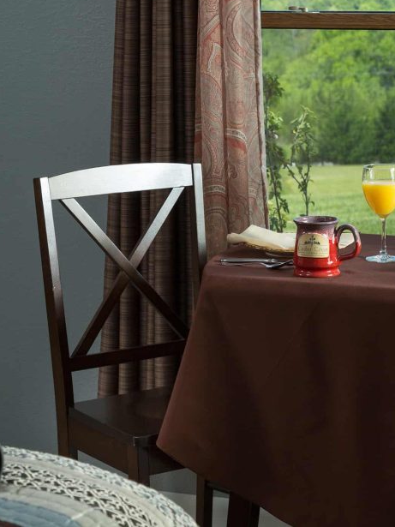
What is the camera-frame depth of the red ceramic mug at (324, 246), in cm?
341.9
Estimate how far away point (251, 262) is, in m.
3.549
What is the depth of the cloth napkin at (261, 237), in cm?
367.6
